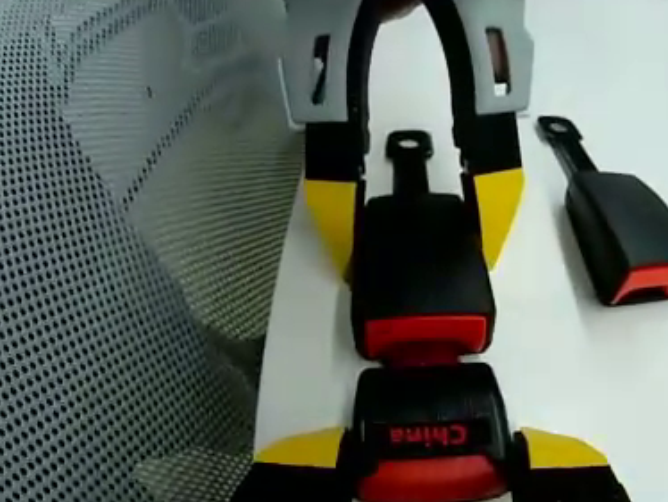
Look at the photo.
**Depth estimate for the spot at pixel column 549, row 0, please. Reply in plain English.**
Seen from the camera, the spot at pixel column 549, row 0 lies at a depth of 0.483 metres.

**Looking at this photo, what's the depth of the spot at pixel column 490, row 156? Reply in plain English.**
The camera's distance to the spot at pixel column 490, row 156 comes out to 0.140 metres.

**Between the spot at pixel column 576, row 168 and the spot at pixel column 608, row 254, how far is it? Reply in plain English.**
The Euclidean distance from the spot at pixel column 608, row 254 to the spot at pixel column 576, row 168 measures 0.077 metres.

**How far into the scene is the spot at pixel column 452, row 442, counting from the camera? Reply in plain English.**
The camera sees the spot at pixel column 452, row 442 at a depth of 0.096 metres.

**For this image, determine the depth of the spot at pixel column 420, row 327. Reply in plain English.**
The camera is separated from the spot at pixel column 420, row 327 by 0.125 metres.

